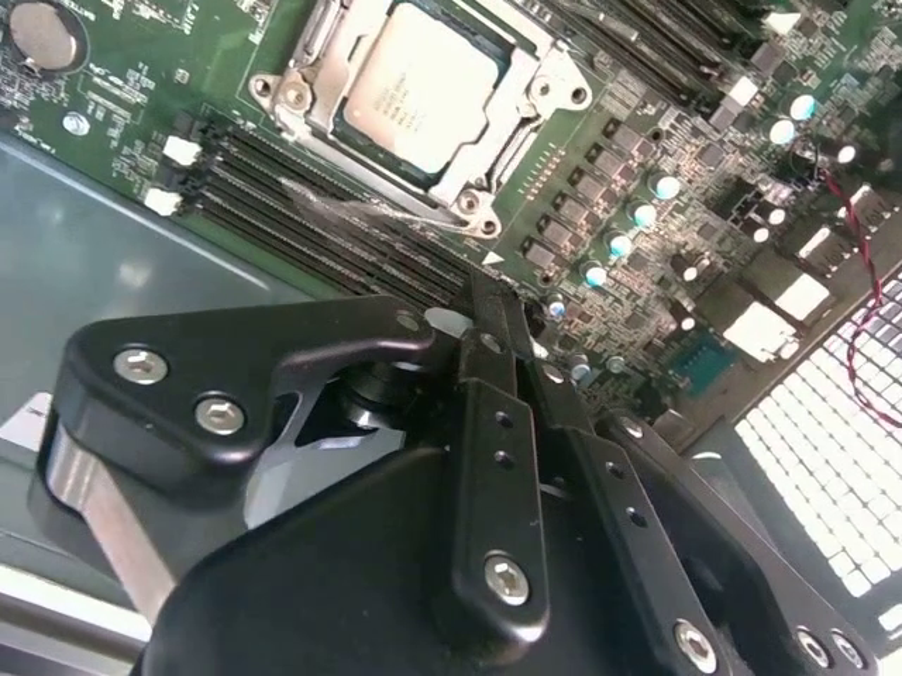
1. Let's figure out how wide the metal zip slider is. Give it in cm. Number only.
Not in frame.
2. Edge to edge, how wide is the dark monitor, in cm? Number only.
Not in the image.
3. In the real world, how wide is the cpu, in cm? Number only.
4.5
